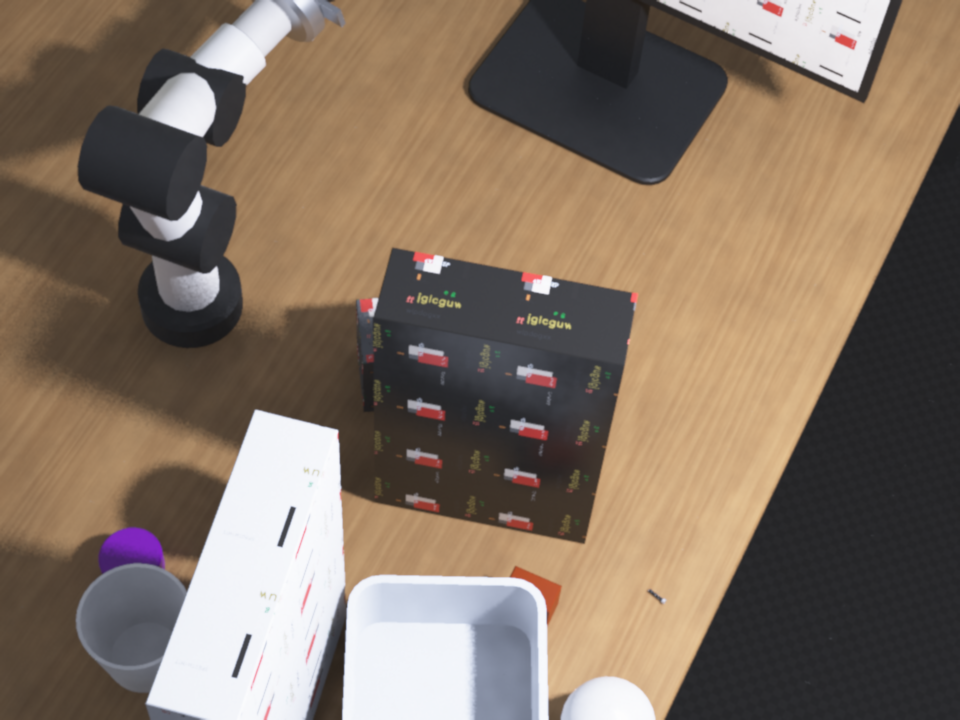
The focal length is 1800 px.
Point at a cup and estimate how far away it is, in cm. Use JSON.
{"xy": [130, 621], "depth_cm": 145.5}
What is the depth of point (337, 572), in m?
1.37
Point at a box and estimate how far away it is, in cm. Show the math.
Pixel: (495, 392)
Edge pixels: (374, 374), (612, 419)
Size in the image = sqrt((612 - 374)**2 + (419 - 374)**2) = 242 px
Actual size ~ 18.0 cm
Distance from the camera = focal length * actual size / size in the image = 1800 * 18.0 / 242 = 133.9 cm
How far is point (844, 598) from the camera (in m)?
2.51
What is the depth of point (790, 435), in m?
1.58
